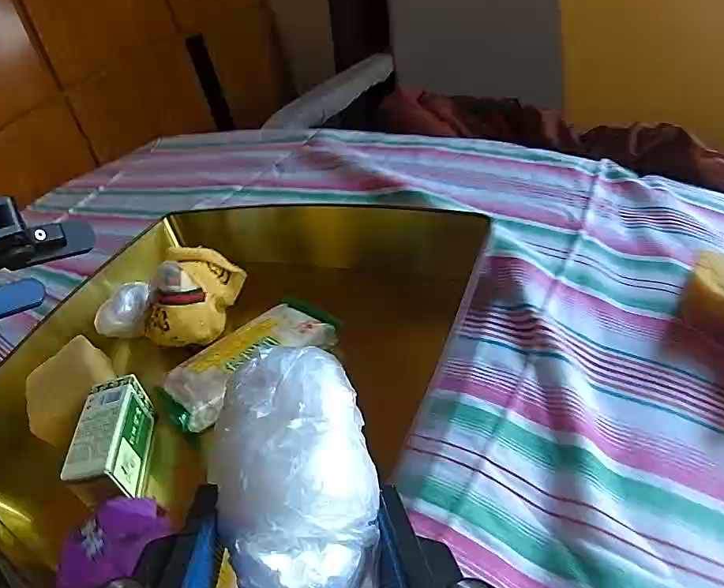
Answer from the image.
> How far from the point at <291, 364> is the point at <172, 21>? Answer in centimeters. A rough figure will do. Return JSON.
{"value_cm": 123}
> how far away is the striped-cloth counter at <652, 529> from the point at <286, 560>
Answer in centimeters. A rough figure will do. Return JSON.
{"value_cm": 17}
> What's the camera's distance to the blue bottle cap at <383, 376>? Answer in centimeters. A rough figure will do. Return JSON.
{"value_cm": null}
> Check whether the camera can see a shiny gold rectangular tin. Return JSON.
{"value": true}
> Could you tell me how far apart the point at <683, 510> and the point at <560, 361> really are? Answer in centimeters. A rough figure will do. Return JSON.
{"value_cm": 10}
